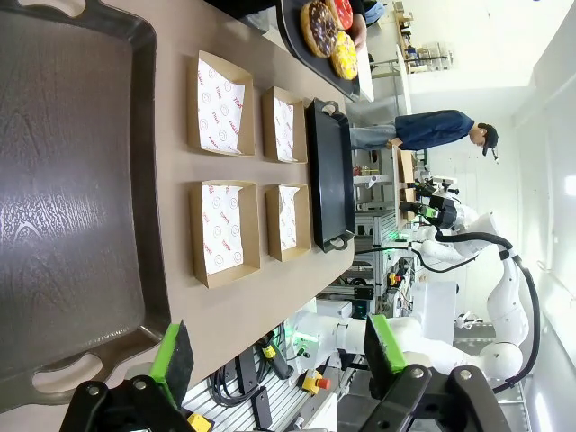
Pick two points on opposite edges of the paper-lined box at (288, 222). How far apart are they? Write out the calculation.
True span ≈ 15.4 cm
Edges: (286, 183), (290, 258)
Span in the image = sqrt((290 - 286)^2 + (258 - 183)^2) = 75 px
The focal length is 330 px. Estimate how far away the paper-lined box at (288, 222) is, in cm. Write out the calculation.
Distance from the camera = focal length * true span / span in the image = 330 * 15.4 / 75 = 67.8 cm
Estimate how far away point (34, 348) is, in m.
0.231
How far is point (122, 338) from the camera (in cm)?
32.6
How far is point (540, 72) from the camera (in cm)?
299.2
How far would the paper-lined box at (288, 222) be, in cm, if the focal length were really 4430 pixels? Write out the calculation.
Distance from the camera = focal length * true span / span in the image = 4430 * 15.4 / 75 = 909.6 cm
